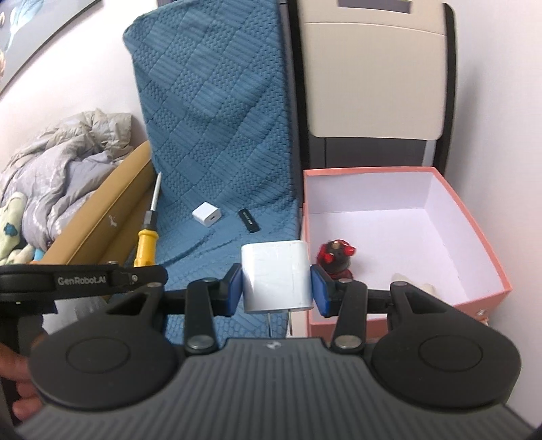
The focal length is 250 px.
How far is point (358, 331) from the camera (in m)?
0.062
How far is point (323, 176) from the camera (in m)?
0.480
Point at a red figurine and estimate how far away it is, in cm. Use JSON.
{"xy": [334, 256], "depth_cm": 36.1}
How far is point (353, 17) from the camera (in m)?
0.340
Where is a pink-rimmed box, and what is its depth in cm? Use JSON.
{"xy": [409, 225], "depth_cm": 49.9}
